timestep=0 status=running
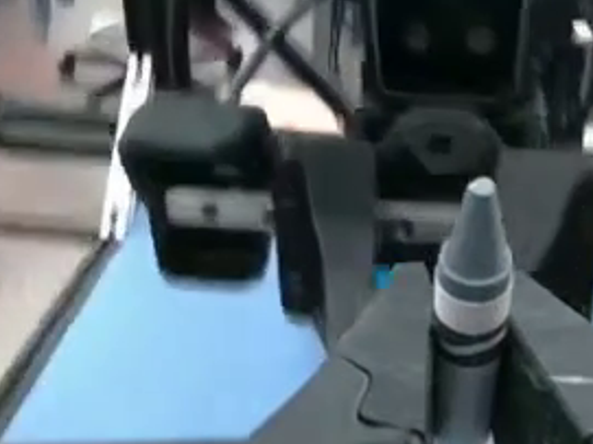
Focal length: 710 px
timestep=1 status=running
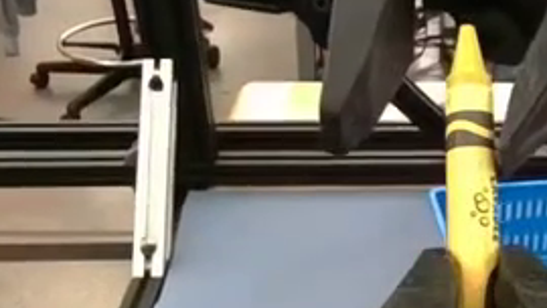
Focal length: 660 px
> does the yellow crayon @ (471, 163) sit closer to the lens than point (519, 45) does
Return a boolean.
True
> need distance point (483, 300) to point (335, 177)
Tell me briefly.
Straight-line distance, point (483, 300) to point (335, 177): 44.5 cm.
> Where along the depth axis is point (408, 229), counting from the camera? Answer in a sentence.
In this image, the depth of point (408, 229) is roughly 48.2 cm.
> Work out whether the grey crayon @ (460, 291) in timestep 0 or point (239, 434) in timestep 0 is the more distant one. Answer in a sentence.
Comparing point (239, 434) in timestep 0 and the grey crayon @ (460, 291) in timestep 0, the more distant object is point (239, 434) in timestep 0.
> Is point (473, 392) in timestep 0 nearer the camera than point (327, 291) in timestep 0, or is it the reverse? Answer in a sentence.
Between point (327, 291) in timestep 0 and point (473, 392) in timestep 0, the nearer to the camera turns out to be point (473, 392) in timestep 0.
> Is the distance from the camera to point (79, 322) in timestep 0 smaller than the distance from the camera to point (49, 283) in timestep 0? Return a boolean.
True
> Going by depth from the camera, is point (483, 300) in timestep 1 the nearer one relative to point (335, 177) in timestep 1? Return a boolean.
True
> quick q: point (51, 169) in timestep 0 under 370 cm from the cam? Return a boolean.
True
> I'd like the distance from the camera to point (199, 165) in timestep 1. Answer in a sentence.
From the look of it, point (199, 165) in timestep 1 is 54.6 cm from the camera.
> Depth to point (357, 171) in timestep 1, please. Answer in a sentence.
The distance between the lens and point (357, 171) in timestep 1 is 53.6 cm.
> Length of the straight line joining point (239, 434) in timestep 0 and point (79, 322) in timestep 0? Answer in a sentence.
The estimated distance from point (79, 322) in timestep 0 to point (239, 434) in timestep 0 is 15.5 cm.
